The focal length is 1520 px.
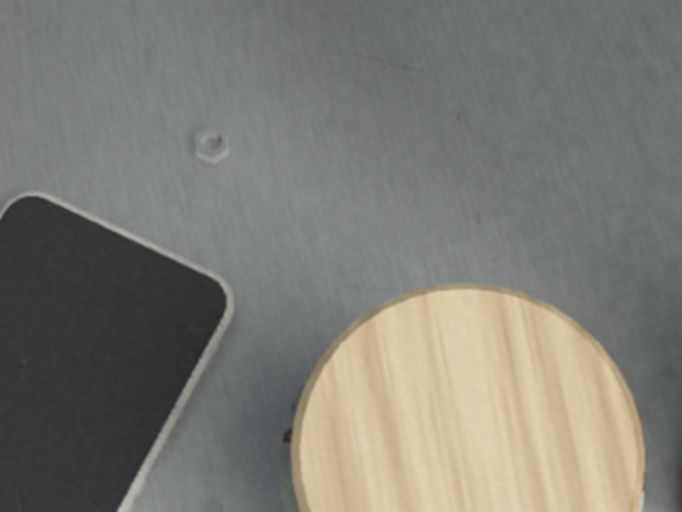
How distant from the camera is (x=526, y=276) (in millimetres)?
453

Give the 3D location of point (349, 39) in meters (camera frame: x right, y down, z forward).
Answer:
(0.003, -0.068, 0.478)

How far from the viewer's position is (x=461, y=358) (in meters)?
0.315

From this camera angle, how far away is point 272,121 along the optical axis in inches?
18.49

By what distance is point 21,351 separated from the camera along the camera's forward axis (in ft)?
1.441

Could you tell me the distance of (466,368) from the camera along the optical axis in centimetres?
31.4

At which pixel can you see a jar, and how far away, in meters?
[461,478], 0.307 meters

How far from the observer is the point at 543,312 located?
0.318m

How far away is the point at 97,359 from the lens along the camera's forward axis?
0.438 metres

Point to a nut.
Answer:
(208,135)

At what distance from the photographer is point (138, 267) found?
17.58 inches
